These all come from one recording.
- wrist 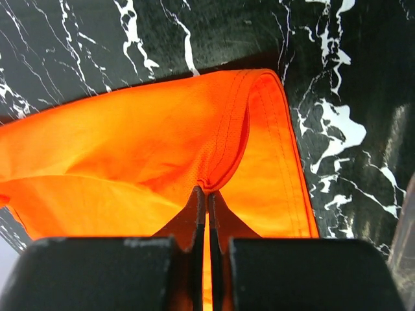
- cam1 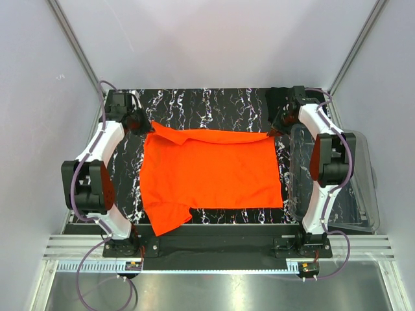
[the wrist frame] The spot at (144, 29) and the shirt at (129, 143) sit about 9.5 cm from each other.
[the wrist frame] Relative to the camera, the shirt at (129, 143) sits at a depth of 22.9 cm.
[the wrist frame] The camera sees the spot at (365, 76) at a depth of 14.6 cm.
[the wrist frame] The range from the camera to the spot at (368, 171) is 17.6 cm.
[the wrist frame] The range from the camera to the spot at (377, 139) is 16.2 cm.
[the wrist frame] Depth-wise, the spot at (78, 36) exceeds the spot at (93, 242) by 17.9 cm.
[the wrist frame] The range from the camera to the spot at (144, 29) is 18.5 cm.
